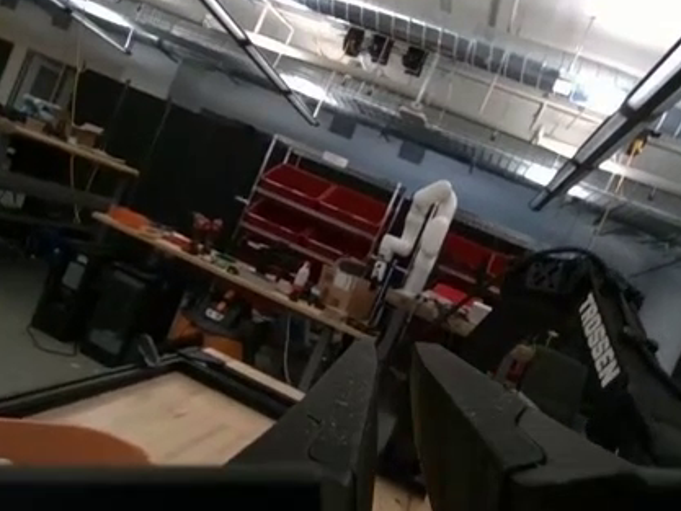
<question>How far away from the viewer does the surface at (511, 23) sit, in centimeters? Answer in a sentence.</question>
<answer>The distance between the lens and the surface at (511, 23) is 333.5 cm.</answer>
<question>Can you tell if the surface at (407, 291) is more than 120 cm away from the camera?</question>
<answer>Yes.</answer>
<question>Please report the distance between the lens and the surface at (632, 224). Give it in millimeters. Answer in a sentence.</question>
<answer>Seen from the camera, the surface at (632, 224) lies at a depth of 4517 mm.</answer>
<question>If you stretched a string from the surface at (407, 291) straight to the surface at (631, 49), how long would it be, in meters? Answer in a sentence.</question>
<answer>The distance separating the surface at (407, 291) and the surface at (631, 49) is roughly 1.926 m.</answer>
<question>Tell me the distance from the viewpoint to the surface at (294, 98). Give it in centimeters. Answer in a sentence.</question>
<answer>The camera sees the surface at (294, 98) at a depth of 491.8 cm.</answer>
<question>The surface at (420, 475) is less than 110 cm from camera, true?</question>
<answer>Yes.</answer>
